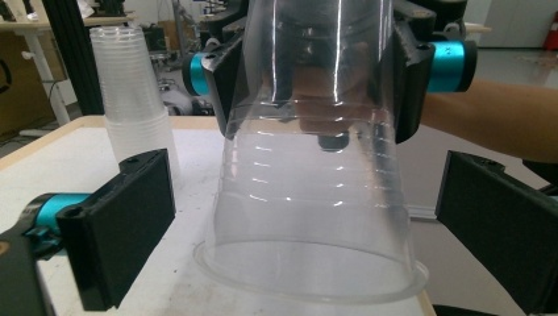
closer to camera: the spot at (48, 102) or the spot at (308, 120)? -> spot at (308, 120)
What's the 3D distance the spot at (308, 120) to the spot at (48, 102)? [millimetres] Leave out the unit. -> 2684
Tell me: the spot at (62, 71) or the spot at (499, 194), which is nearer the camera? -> spot at (499, 194)
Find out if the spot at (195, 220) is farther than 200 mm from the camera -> yes
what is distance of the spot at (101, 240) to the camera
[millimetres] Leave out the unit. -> 70
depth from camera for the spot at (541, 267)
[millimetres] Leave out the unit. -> 75
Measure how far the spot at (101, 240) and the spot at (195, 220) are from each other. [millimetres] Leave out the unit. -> 246
